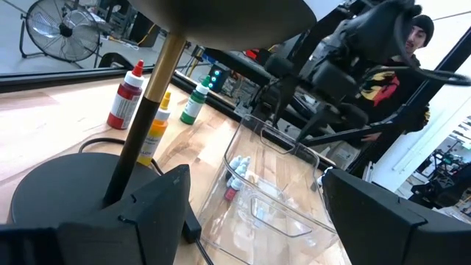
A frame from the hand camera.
<question>distance left right from fingers to the bottle located at (129,90) (cm)?</question>
<answer>left: 18.9 cm</answer>
<question>In gripper-forward terms, how far away is the bottle located at (129,90) from the tips (cm)?</question>
<answer>29.6 cm</answer>
